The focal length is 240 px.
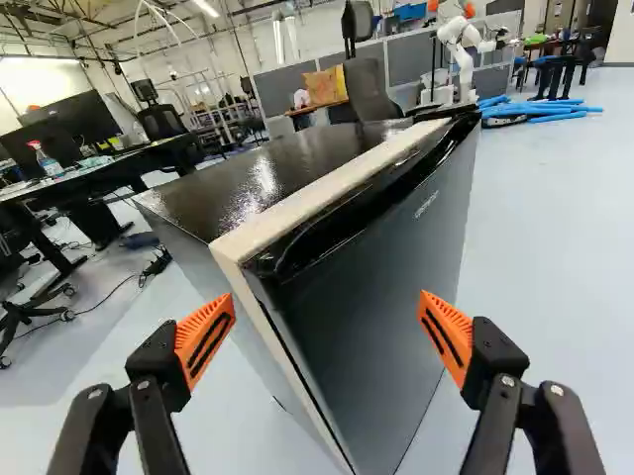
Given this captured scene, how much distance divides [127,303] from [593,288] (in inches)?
100.50

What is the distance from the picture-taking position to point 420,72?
316.6 centimetres

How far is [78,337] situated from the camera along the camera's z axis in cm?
137.8

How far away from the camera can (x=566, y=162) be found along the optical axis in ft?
6.23

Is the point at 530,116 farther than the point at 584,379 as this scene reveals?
Yes

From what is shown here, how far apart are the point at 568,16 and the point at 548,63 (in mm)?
7073

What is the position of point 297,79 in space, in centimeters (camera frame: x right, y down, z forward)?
(-35.9, -209.4, 294.0)

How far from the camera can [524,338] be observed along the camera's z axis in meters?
0.87

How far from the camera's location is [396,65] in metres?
3.10

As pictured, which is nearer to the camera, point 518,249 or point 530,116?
point 518,249

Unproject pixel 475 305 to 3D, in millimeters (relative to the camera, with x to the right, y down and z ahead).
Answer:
(648, 254, 1021)

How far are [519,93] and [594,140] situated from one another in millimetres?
2968

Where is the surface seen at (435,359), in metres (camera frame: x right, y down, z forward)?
(0.296, 0.308, 0.641)

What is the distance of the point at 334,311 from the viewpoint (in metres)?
0.21

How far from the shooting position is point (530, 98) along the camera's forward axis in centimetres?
359.5

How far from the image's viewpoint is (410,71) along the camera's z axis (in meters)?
3.15

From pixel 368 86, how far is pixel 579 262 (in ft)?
4.77

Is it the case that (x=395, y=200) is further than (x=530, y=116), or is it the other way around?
(x=530, y=116)

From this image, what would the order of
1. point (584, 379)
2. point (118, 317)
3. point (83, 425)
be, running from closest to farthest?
point (83, 425) < point (584, 379) < point (118, 317)

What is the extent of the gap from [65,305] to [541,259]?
3.10 m

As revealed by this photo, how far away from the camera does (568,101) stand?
2.84m

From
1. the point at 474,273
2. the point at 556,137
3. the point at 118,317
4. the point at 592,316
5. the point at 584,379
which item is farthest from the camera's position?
the point at 556,137

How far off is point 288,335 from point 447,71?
3609 millimetres
